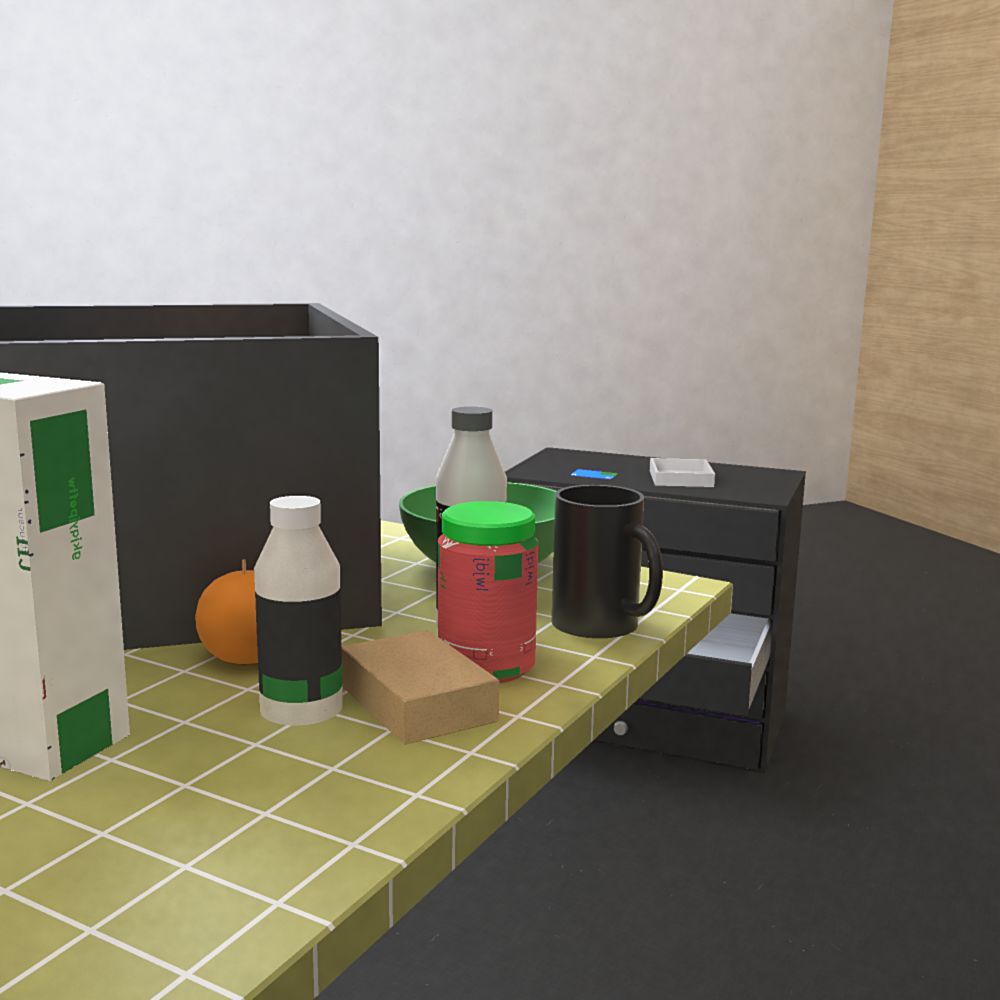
**In this image, which is closer: the box @ column 419, row 686 or the mug @ column 601, row 561?**
Pretty sure it's the box.

**what depth is the surface at column 471, row 509 at
(in m)**
It's about 0.759 m away.

**is the surface at column 811, row 242 nearer to camera compared to the bottle @ column 298, row 617
Yes or no?**
No

